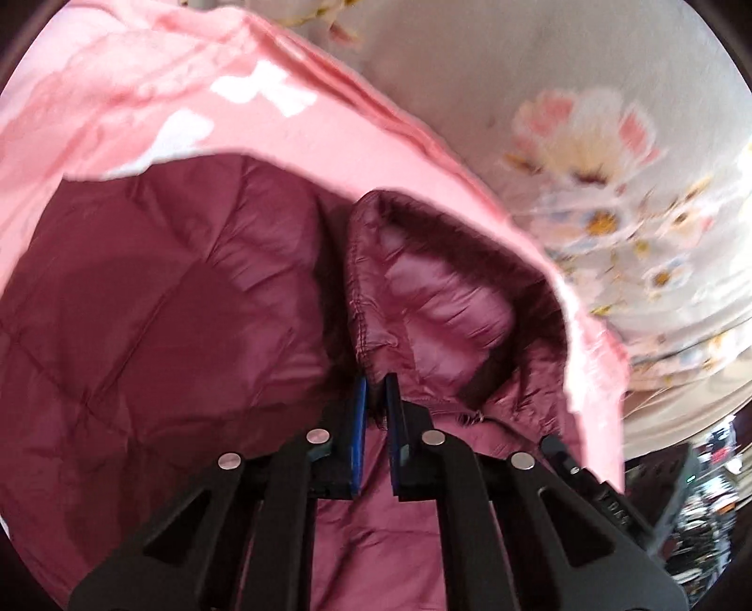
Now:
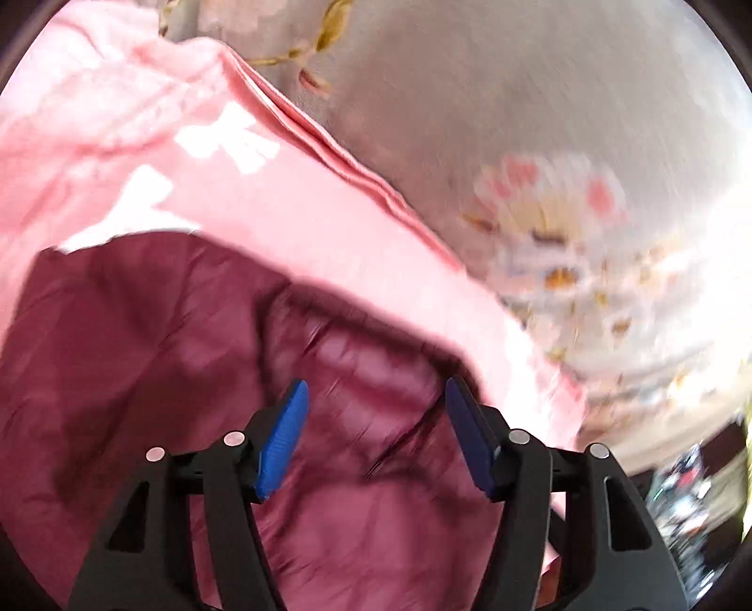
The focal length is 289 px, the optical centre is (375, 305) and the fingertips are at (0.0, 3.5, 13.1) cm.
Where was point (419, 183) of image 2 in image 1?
[459, 126]
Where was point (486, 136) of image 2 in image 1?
[519, 74]
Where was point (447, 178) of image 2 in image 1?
[486, 119]
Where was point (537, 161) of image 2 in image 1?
[571, 97]
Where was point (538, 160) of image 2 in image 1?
[571, 96]
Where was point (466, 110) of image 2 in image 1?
[497, 49]
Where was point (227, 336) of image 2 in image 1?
[286, 248]
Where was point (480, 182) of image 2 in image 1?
[518, 120]
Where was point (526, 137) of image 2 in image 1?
[557, 73]
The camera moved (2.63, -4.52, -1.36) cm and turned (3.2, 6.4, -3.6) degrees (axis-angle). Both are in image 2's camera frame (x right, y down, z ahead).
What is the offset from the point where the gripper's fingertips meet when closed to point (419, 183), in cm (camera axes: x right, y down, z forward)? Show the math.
In image 1: (459, 126)
Lens distortion: too large to triangulate
Depth by eye ≈ 32.1 cm
Right of the camera ≈ 5.3 cm
Down from the camera ≈ -14.5 cm
From the fingertips = (right, down, depth) - fingertips = (5.3, -14.5, 32.1) - (0.0, 3.5, 13.1) = (5.3, -18.0, 19.0) cm
Between the fingers? no
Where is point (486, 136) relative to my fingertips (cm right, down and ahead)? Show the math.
In image 1: (519, 74)
Lens distortion: too large to triangulate
Depth by eye ≈ 23.4 cm
Right of the camera ≈ 10.9 cm
Down from the camera ≈ -16.6 cm
From the fingertips = (right, down, depth) - fingertips = (10.9, -16.6, 23.4) - (0.0, 3.5, 13.1) = (10.9, -20.1, 10.3) cm
Between the fingers? no
